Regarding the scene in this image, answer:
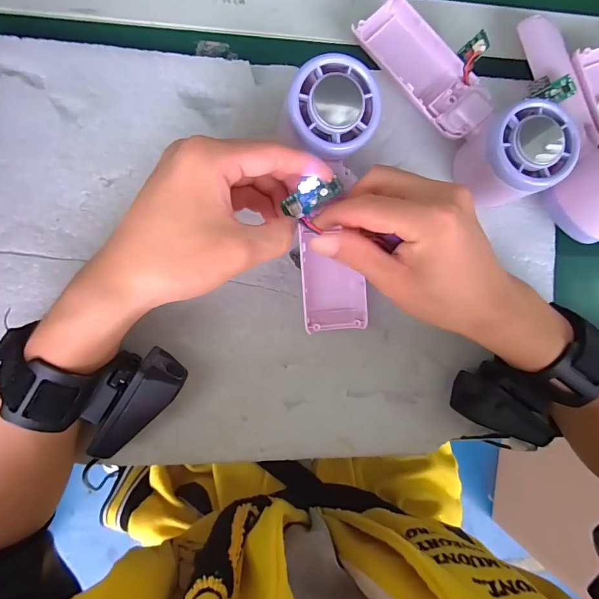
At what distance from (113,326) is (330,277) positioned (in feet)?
0.460

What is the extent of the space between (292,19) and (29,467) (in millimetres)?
338

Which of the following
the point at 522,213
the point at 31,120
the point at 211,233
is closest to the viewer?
the point at 211,233

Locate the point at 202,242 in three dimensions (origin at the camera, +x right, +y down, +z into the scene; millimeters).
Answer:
(-47, -28, 182)

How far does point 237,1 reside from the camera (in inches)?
10.54

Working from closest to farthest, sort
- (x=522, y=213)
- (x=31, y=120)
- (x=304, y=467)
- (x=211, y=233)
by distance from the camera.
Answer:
(x=211, y=233) < (x=31, y=120) < (x=522, y=213) < (x=304, y=467)

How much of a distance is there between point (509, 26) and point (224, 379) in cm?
33.2

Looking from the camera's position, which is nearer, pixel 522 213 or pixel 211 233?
pixel 211 233

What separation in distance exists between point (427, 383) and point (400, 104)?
206 millimetres

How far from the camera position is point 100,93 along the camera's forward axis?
24.5 cm

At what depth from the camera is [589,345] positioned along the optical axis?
234mm

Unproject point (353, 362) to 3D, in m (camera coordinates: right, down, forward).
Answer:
(0.039, 0.045, 0.279)

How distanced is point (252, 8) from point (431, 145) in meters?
0.165

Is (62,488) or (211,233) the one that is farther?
(62,488)

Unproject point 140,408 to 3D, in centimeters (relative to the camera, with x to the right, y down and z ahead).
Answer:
(-9.4, 6.4, 22.4)

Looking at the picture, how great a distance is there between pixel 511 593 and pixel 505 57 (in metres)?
0.360

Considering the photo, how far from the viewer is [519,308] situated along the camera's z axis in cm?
23.0

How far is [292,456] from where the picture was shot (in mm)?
276

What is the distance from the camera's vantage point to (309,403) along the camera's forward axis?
0.275 metres

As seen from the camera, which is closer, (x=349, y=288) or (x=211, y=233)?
(x=211, y=233)

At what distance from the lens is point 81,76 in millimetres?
243

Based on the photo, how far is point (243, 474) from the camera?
393mm

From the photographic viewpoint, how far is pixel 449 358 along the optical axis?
0.964ft
